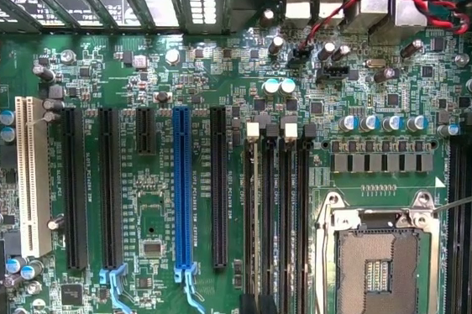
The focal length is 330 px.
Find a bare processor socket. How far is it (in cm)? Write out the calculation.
Pixel: (377, 275)
Edges: (338, 277), (414, 277)
Apparent size = 414 - 338 = 76 px
Actual size ≈ 4.9 cm
Depth = focal length × actual size / apparent size = 330 × 4.9 / 76 = 21.3 cm
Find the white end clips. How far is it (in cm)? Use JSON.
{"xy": [254, 128], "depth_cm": 18.0}
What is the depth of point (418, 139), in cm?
20.0
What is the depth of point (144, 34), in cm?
18.8
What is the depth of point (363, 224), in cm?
19.9
